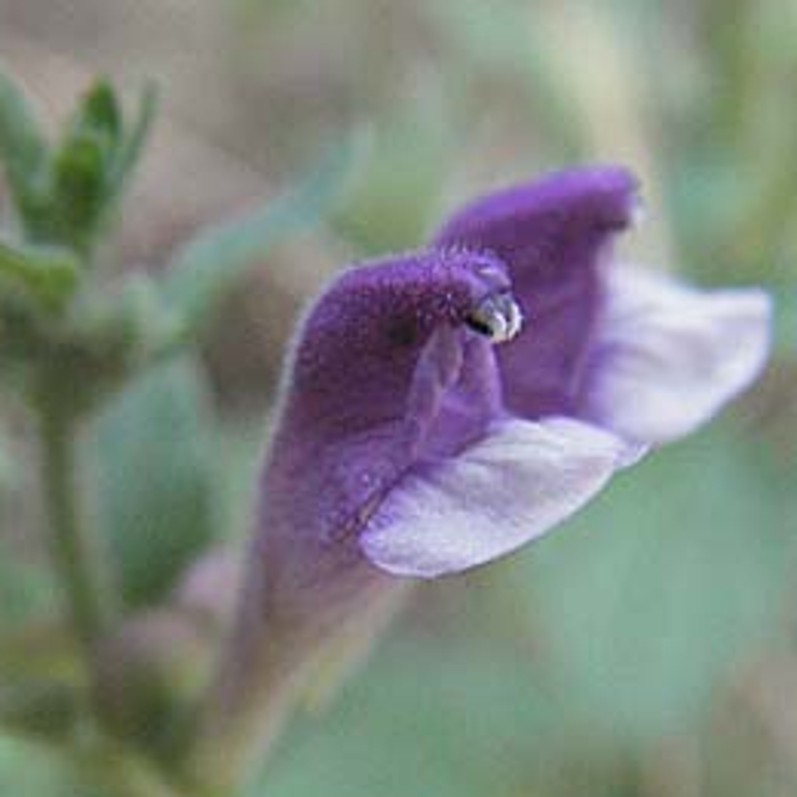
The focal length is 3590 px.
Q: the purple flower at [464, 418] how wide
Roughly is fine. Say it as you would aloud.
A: One centimetre
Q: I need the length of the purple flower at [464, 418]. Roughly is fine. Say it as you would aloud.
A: Two centimetres
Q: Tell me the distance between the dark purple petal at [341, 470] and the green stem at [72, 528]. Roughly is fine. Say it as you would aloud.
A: One centimetre
